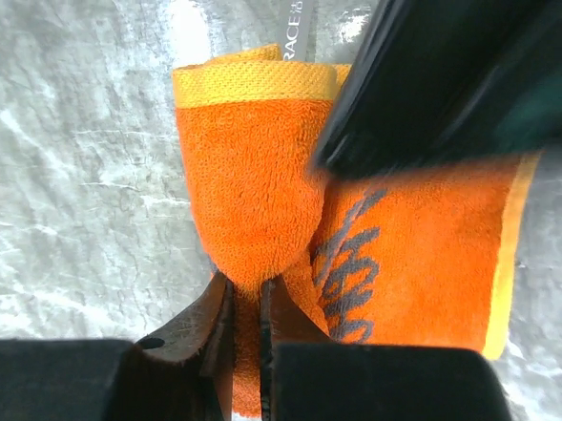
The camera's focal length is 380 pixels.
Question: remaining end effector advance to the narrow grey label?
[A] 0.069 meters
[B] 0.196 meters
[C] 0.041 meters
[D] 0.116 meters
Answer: [A]

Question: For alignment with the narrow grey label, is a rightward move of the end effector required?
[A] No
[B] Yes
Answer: [B]

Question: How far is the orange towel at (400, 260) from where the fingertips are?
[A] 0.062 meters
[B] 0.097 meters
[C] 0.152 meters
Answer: [A]

